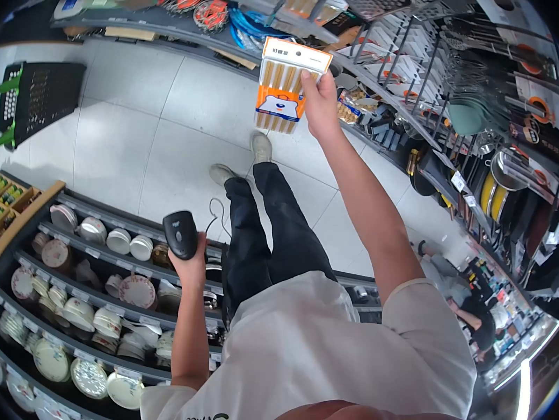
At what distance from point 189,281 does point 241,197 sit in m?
0.666

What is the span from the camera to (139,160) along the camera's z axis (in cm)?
104.7

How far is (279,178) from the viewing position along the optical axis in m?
1.009

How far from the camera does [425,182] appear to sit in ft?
3.669

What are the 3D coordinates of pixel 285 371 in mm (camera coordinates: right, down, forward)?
(10, 218, 231)

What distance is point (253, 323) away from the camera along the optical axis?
1.257ft

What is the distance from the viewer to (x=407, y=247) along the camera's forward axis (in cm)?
31.2

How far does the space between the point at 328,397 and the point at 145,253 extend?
1.286m

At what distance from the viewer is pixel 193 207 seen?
1.216 metres

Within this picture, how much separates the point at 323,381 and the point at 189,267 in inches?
12.07

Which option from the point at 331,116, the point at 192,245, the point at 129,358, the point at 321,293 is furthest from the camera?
the point at 129,358

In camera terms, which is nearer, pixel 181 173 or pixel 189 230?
pixel 189 230

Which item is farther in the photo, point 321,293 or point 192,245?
point 321,293

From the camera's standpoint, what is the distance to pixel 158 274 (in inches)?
40.55

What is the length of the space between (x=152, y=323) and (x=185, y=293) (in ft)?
2.167

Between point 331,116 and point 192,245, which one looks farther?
point 192,245

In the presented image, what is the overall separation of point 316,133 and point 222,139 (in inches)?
33.15

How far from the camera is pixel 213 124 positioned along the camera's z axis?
1043 millimetres

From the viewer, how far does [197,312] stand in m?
0.374

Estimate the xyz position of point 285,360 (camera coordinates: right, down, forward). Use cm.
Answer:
(1.0, 21.4, 25.1)

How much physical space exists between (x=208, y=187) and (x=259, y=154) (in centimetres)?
34.3

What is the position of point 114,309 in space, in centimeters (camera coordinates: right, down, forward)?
(-76.9, 46.3, 70.1)

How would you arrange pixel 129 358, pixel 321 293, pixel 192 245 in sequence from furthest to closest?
pixel 129 358 > pixel 321 293 > pixel 192 245
